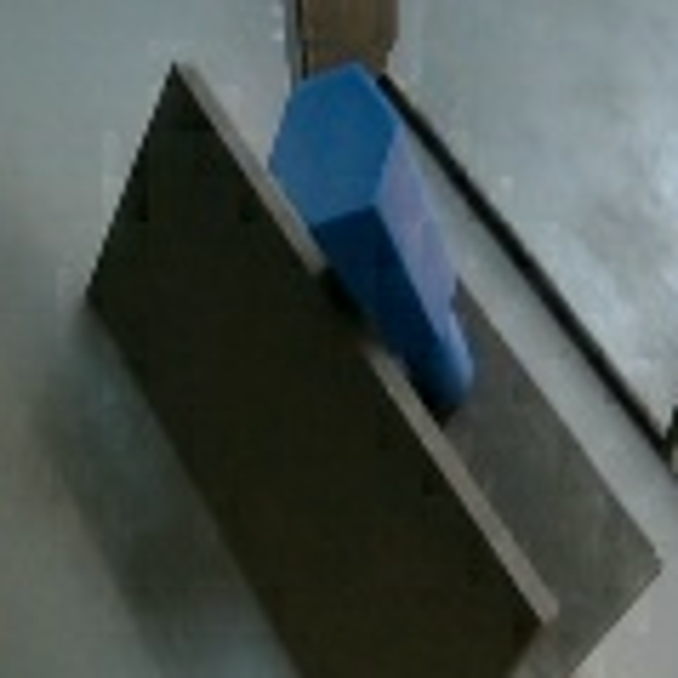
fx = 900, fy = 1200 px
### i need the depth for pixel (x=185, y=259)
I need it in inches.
7.8 inches

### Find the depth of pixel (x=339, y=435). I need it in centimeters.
17.3 centimeters

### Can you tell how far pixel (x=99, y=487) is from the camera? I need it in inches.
7.2 inches

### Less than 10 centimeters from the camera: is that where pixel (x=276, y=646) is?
no

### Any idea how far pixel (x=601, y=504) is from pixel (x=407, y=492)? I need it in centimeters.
8.0 centimeters

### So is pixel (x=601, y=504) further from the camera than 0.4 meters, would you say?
no

